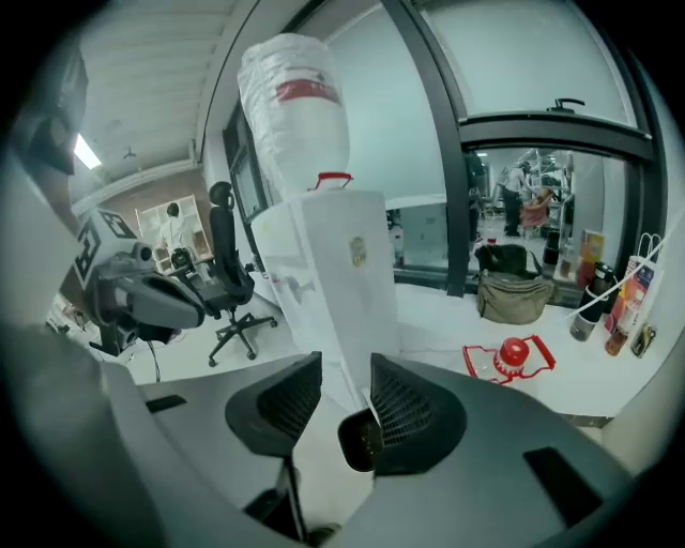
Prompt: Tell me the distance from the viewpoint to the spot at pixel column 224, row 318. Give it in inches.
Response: Its depth is about 66.7 inches.

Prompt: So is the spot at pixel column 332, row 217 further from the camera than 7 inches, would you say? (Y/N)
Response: Y

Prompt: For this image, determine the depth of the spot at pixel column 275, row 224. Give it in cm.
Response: It's about 31.4 centimetres away.

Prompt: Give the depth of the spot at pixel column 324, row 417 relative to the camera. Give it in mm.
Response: I'd estimate 617 millimetres.

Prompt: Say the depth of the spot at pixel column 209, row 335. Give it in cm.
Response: Estimated at 139.5 centimetres.

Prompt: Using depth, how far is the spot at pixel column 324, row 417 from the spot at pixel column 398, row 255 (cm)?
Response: Around 101.4 centimetres, point to point.

